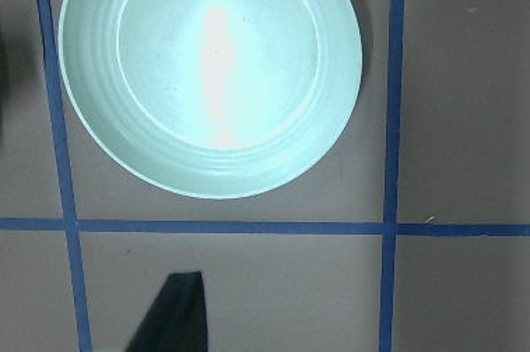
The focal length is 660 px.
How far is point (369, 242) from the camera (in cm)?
49.4
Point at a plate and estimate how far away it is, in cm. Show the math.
Pixel: (210, 41)
Endpoints: (59, 48), (360, 48)
Apparent span = 360 − 59 = 301 px
Physical span ≈ 19.6 cm
Depth = focal length × physical span / apparent span = 660 × 19.6 / 301 = 43.0 cm
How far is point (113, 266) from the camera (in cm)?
50.2
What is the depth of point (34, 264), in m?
0.50
